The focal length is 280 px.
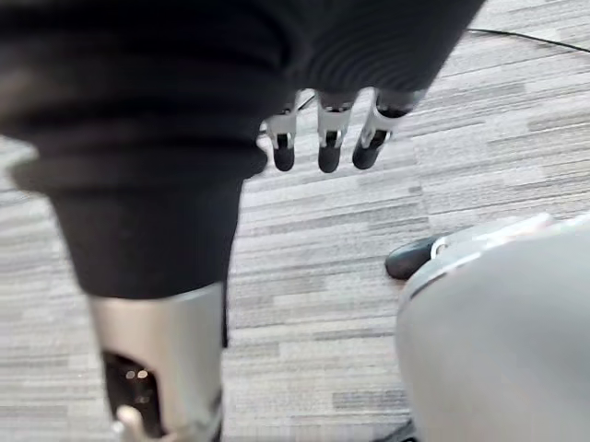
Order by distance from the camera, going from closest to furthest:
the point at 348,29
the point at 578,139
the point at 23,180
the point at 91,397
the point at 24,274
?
the point at 348,29
the point at 23,180
the point at 578,139
the point at 91,397
the point at 24,274

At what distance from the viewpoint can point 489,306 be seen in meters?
0.209

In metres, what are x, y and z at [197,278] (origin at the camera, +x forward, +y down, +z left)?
(0.133, 0.023, 0.043)

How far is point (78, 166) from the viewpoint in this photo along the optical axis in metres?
0.105

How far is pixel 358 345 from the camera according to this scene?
0.541 m

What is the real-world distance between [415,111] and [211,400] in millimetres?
677

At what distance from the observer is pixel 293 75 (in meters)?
0.084

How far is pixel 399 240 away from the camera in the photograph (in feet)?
1.856

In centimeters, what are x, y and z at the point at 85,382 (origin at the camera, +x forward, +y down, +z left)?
(66.0, 36.3, 48.3)

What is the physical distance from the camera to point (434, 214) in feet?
1.840

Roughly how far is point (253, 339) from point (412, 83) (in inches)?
22.70

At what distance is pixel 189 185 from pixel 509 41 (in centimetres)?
83.3

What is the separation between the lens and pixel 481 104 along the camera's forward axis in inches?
23.23

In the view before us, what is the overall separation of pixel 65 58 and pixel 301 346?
0.566 meters

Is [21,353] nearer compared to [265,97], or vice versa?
[265,97]

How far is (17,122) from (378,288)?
556 millimetres

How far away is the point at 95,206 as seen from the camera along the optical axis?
111 millimetres

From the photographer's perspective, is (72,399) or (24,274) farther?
(24,274)

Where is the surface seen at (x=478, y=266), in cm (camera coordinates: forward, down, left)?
(22.7, 2.9, -15.7)

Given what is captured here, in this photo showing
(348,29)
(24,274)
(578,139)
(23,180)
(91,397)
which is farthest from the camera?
(24,274)

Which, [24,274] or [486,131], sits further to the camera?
[24,274]

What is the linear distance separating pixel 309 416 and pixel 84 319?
59.4 centimetres

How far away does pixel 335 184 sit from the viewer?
0.626 m
